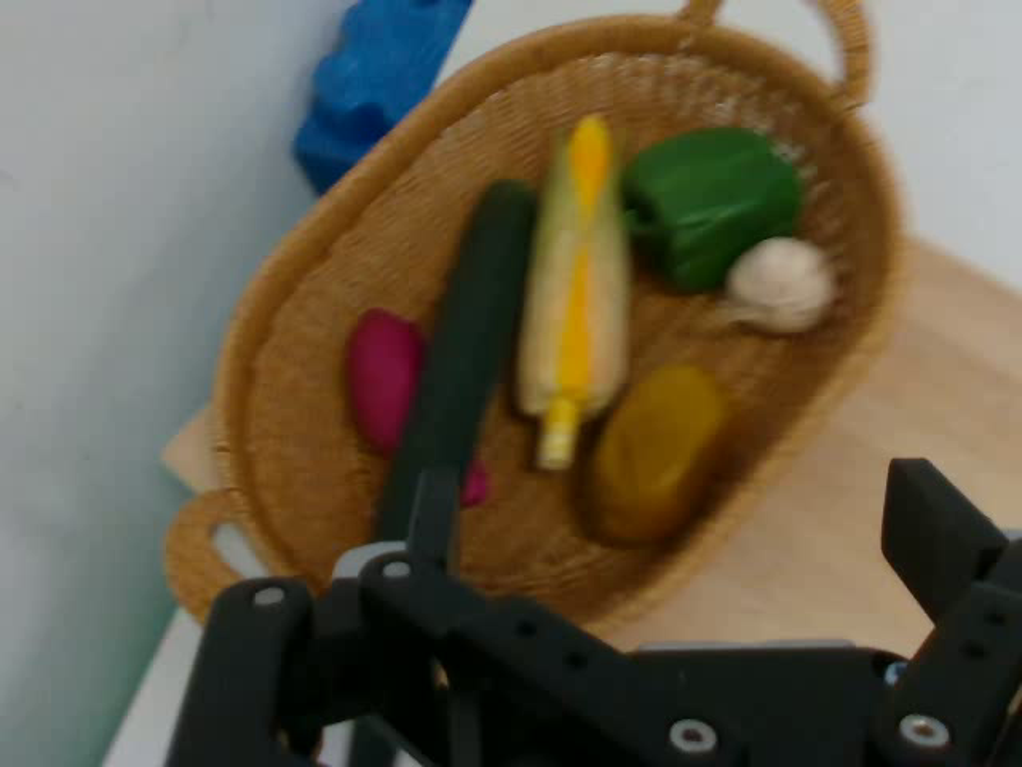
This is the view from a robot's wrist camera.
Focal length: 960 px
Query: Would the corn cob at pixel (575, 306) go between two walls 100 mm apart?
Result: yep
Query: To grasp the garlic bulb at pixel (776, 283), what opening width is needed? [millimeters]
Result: 52 mm
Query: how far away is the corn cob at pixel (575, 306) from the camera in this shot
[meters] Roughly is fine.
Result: 0.48 m
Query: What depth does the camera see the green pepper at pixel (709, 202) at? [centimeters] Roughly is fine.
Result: 48 cm
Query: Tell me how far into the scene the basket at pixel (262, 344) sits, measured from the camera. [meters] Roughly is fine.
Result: 0.50 m
